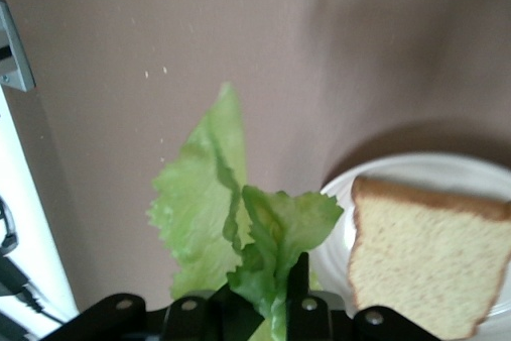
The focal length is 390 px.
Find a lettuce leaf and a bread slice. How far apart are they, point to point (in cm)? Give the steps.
Lettuce leaf: pixel (236, 233), depth ≈ 14.2 cm
Bread slice: pixel (430, 255), depth ≈ 28.6 cm
Difference across the image ≈ 12.9 cm
Depth difference = 28.6 - 14.2 = 14.4 cm
Total distance = √(difference across the image² + depth difference²) = √(12.9² + 14.4²) = 19.3 cm
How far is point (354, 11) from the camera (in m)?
0.234
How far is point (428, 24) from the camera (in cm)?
22.5
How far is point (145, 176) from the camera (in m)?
0.379
